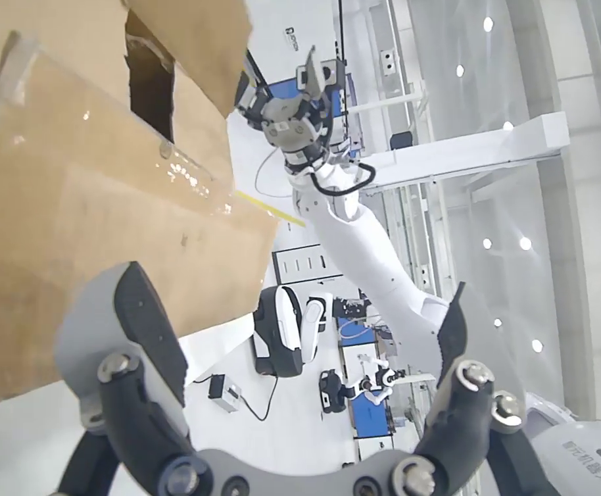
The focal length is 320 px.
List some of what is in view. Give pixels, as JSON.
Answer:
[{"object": "box", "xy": [72, 220]}]

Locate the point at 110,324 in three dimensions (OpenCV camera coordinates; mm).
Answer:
(-51, 20, 81)

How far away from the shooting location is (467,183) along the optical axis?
6704 mm

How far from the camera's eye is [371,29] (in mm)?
5738

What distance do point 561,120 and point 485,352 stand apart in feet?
22.634

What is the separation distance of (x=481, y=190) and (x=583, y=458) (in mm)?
7399

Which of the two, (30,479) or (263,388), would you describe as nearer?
(30,479)

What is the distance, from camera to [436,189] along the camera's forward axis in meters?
6.829

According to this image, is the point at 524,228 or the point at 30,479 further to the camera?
the point at 524,228

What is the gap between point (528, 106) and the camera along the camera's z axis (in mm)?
5589

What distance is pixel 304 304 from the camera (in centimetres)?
257.9

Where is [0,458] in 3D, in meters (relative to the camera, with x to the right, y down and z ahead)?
(-0.239, 0.166, 0.221)

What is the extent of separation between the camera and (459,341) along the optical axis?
9.4 cm

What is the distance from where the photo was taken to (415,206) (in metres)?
6.854

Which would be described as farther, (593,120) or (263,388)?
(593,120)

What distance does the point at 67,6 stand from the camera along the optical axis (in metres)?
0.174

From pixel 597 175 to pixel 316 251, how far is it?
16.435 feet

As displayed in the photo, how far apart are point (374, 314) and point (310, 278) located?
3.685 feet
